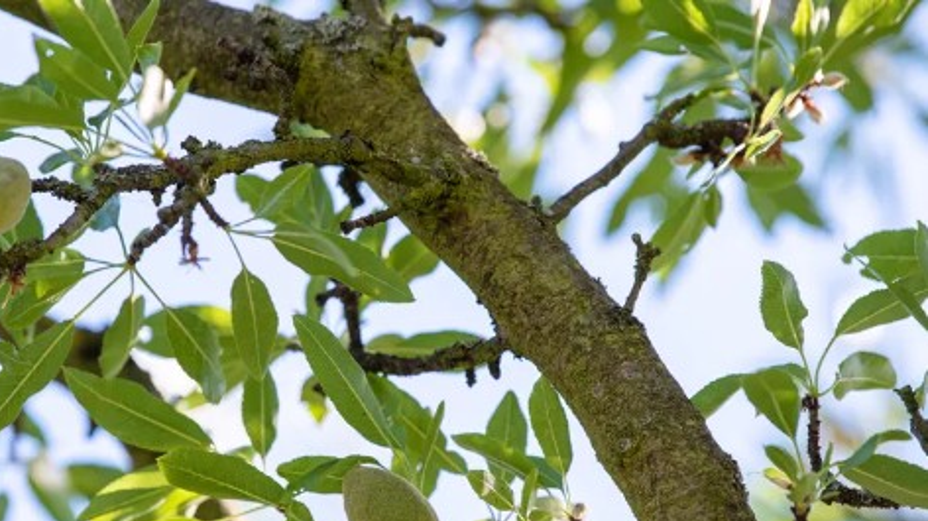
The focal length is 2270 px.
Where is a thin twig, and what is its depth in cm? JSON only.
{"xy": [620, 158], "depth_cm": 72.2}
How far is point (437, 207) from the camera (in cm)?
66.5
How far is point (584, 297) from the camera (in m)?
0.63
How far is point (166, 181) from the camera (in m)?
0.61
